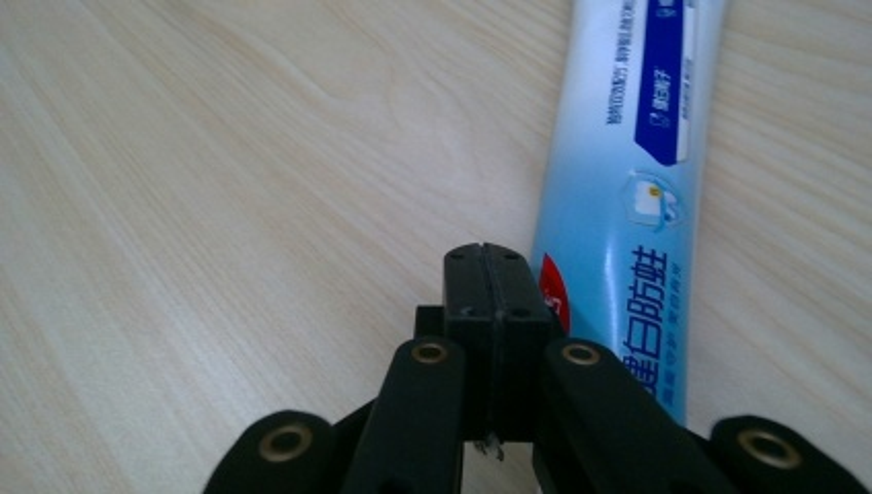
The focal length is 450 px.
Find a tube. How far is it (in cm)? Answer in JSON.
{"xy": [626, 206], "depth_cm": 11.4}
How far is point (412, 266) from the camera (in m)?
0.139
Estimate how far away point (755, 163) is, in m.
0.140
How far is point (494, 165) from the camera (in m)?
0.149
